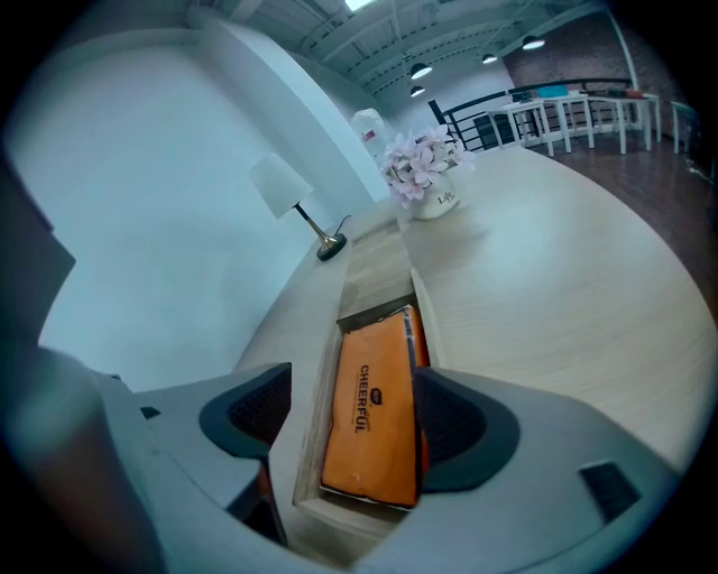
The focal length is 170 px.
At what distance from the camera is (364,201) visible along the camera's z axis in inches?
40.99

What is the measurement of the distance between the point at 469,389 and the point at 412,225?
42.0 centimetres

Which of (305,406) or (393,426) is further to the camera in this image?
(305,406)

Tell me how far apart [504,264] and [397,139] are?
33.8 cm

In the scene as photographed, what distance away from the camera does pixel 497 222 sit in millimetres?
247

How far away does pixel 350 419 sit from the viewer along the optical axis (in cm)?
11.2

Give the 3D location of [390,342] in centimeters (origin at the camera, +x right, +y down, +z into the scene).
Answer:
(2.9, 5.0, 14.1)

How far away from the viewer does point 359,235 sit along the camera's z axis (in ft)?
1.210

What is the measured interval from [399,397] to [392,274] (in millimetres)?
143

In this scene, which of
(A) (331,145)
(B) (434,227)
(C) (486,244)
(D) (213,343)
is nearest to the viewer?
(C) (486,244)

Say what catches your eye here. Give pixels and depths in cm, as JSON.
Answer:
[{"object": "wooden container", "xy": [314, 438], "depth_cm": 11.3}]

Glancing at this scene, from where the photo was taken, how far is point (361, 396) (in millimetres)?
122

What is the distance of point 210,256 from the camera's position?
0.486 meters

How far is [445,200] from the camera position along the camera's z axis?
34.2cm

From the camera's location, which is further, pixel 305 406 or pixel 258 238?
pixel 258 238

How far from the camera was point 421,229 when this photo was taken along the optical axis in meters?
0.377

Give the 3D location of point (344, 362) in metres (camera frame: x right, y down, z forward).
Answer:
(-0.012, 0.076, 0.157)

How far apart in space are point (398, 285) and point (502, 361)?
0.140m
